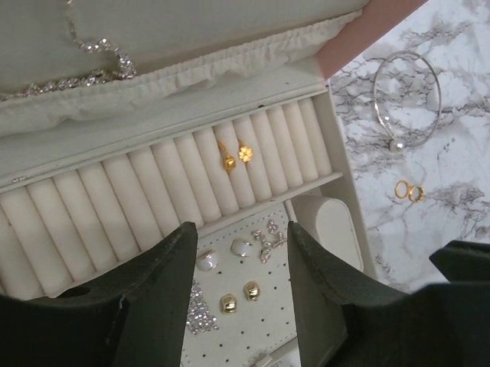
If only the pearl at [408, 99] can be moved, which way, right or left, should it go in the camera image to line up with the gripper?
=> left
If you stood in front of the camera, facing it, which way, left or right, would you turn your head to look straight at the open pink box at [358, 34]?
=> left
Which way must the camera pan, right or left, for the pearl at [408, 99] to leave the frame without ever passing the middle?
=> left
